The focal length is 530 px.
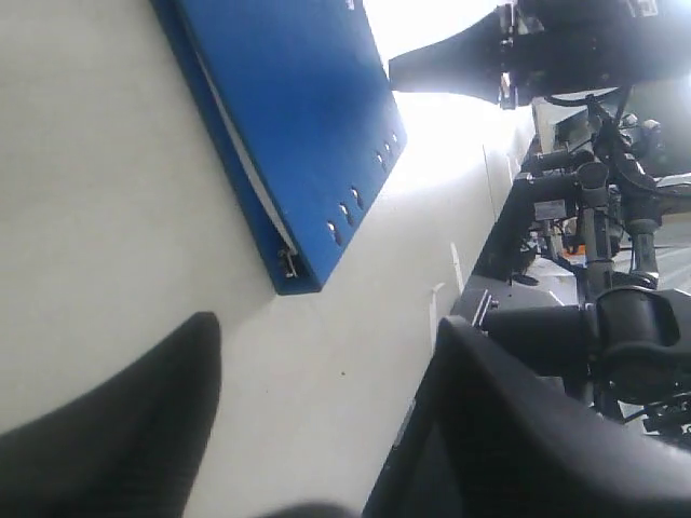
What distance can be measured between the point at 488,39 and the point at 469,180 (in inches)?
13.33

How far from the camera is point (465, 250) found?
615 mm

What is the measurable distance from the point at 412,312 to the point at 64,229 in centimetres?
30.2

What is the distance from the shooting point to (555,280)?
1.489 meters

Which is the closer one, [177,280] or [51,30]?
[51,30]

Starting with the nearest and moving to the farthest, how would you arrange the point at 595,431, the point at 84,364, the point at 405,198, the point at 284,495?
the point at 595,431 < the point at 84,364 < the point at 284,495 < the point at 405,198

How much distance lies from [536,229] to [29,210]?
1238 mm

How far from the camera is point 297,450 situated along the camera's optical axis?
0.240 m

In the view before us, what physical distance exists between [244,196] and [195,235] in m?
0.032

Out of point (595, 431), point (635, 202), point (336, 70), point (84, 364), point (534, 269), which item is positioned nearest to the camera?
point (595, 431)

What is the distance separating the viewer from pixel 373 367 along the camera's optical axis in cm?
33.0

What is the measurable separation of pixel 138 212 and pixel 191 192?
0.027 metres

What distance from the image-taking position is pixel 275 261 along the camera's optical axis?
9.18 inches

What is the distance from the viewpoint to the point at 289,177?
0.231m

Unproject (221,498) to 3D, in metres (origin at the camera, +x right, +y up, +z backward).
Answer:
(-0.043, -0.094, -0.191)

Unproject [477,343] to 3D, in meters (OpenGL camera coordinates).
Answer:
(0.028, -0.023, -0.112)

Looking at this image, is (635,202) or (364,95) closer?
(364,95)

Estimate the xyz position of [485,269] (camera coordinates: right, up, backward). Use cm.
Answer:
(37.5, -9.2, -140.6)

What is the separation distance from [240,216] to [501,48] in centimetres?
24.3

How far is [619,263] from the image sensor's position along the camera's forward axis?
1.037 meters

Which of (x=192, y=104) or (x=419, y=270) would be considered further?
(x=419, y=270)

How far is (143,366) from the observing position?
98 mm

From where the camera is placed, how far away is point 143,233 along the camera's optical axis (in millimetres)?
173
